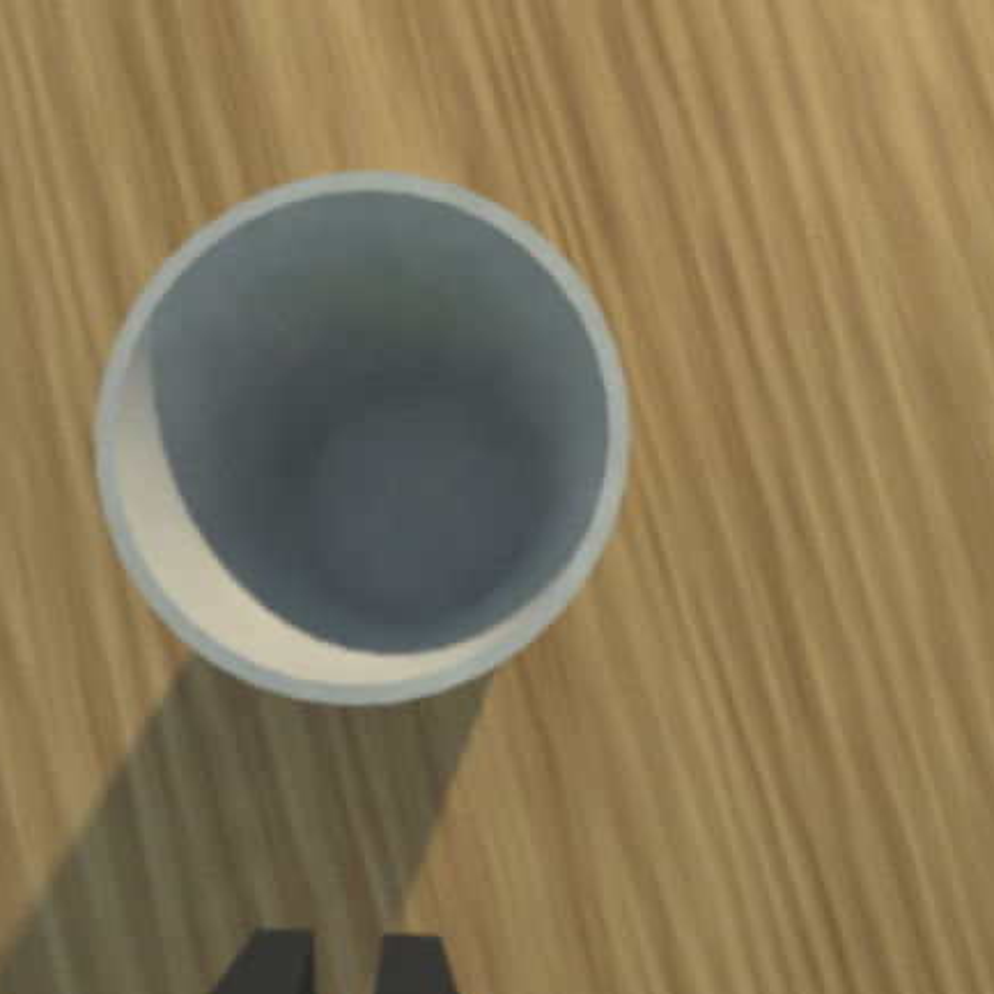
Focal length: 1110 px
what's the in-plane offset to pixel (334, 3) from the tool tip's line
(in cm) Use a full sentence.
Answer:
The alignment correction needed for pixel (334, 3) in the gripper's frame is 2.8 cm left and 8.5 cm up.
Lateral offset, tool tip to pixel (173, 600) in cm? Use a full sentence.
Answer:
Measured sideways from the fingers, the position of pixel (173, 600) is 3.7 cm left.
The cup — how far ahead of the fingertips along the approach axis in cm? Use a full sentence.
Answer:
The cup lies ahead of the gripper tips, along the gripper axis, by 17.3 cm.
